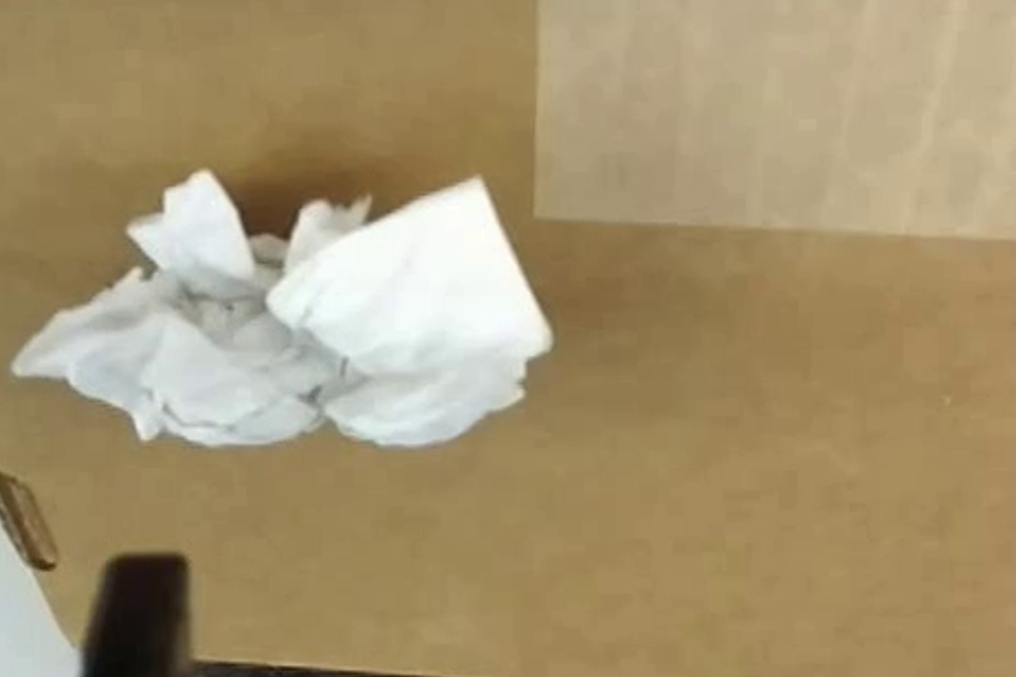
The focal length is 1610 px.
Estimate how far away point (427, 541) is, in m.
0.335
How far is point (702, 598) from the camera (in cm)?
33.6
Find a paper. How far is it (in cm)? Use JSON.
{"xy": [361, 326], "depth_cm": 24.0}
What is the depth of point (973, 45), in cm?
21.8
